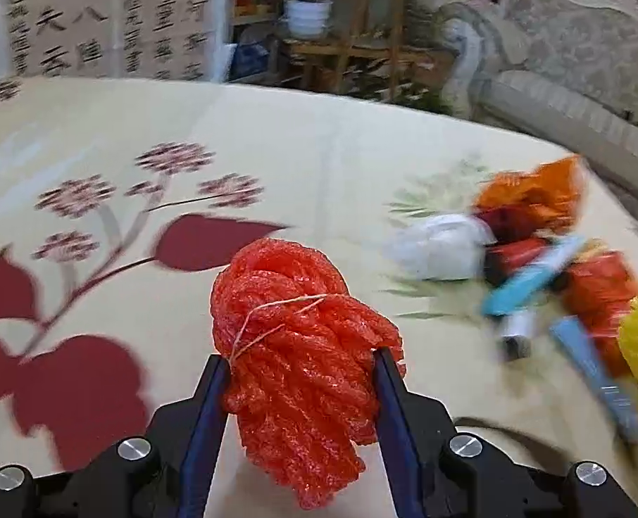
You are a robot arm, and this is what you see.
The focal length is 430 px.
The direct distance between the surface at (x=367, y=3) and the surface at (x=17, y=115) works out to 139.7 cm.
The surface at (x=53, y=212) and the surface at (x=367, y=3) differ in depth, and the closer of them is the surface at (x=53, y=212).
Measured from the camera, the closer of the surface at (x=556, y=262) and the surface at (x=165, y=63) is the surface at (x=556, y=262).
The surface at (x=419, y=18) appears at a camera distance of 135.8 cm.
Of the surface at (x=132, y=440) and the surface at (x=17, y=115), the camera is closer to the surface at (x=132, y=440).
The actual distance between the surface at (x=556, y=262) and the surface at (x=419, y=18) is close to 142.6 cm.
The actual distance between the surface at (x=132, y=440) and the surface at (x=53, y=212) is close to 23.3 cm.
